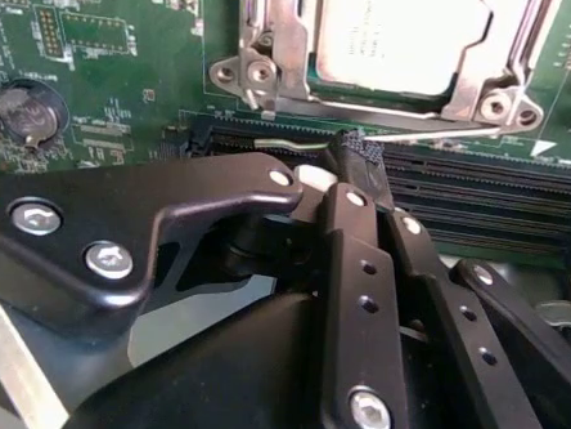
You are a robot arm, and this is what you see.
Compare the depth of the spot at pixel <157, 152> and the spot at pixel <527, 85>. Which is farther? Use a full sentence. Answer: Comparing the spot at pixel <157, 152> with the spot at pixel <527, 85>, the object at greater depth is the spot at pixel <157, 152>.
What is the distance between the camera and the thin lever rod at <455, 132>? Use a full sentence. Answer: The thin lever rod at <455, 132> has a depth from the camera of 15.7cm.
